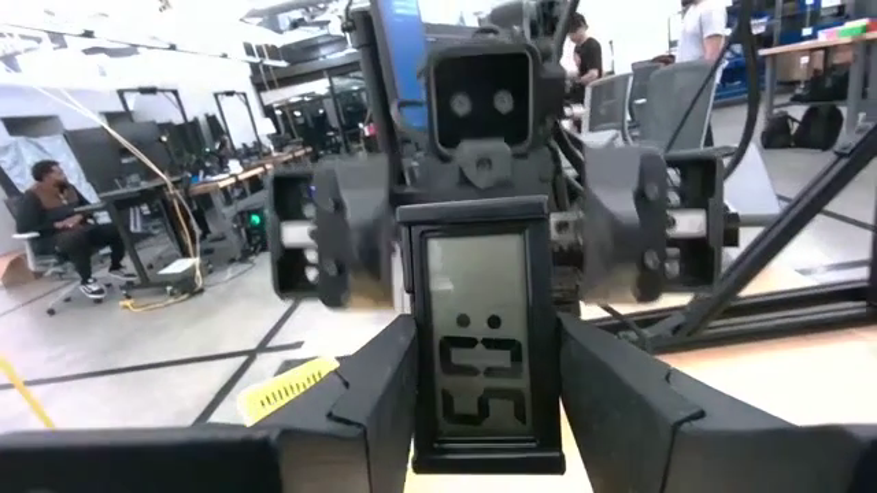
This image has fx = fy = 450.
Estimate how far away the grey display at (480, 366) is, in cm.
9.6
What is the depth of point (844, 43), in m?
3.918
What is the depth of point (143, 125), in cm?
396.4
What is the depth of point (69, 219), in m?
3.979
